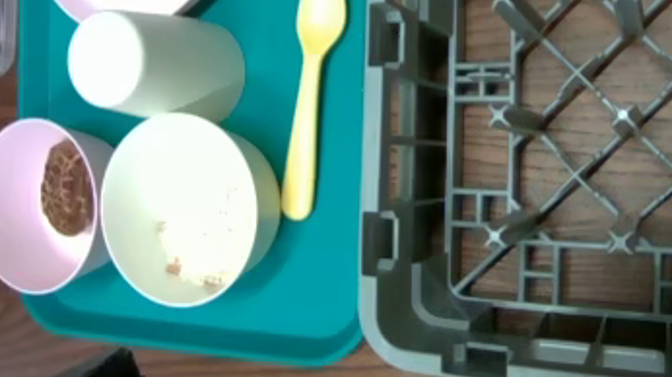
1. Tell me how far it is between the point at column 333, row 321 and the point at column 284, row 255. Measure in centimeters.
5.4
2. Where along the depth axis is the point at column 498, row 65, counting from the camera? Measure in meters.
0.343
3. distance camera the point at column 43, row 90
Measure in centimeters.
53.1
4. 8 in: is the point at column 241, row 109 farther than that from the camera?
yes
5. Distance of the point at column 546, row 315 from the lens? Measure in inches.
12.7
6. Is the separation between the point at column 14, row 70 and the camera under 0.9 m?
yes
